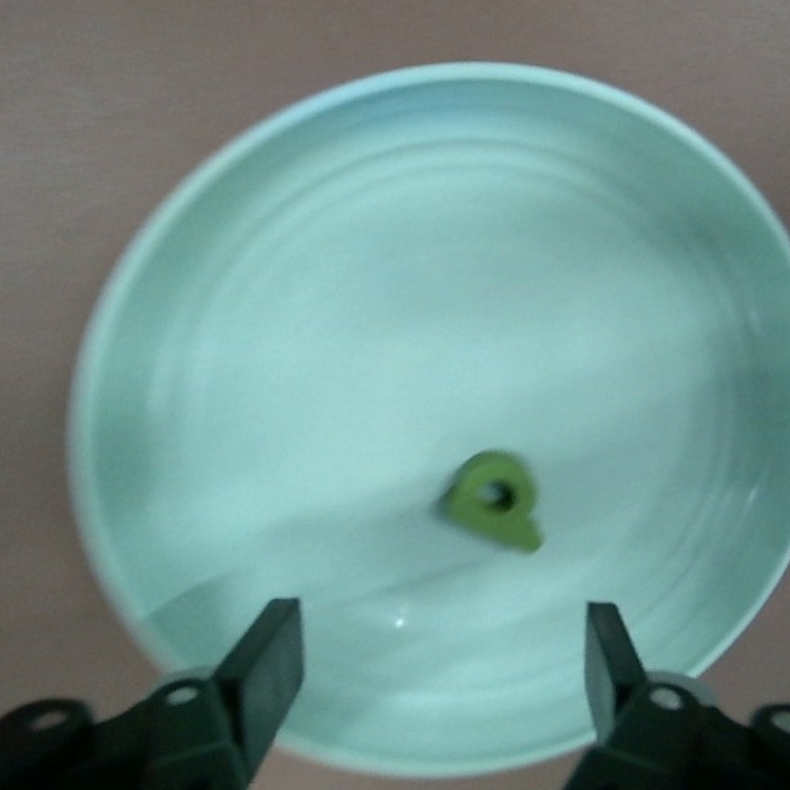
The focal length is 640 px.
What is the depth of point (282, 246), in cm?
16.1
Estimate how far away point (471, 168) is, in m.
0.16
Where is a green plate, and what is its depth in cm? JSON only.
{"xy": [443, 264], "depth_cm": 17.2}
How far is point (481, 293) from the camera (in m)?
0.18
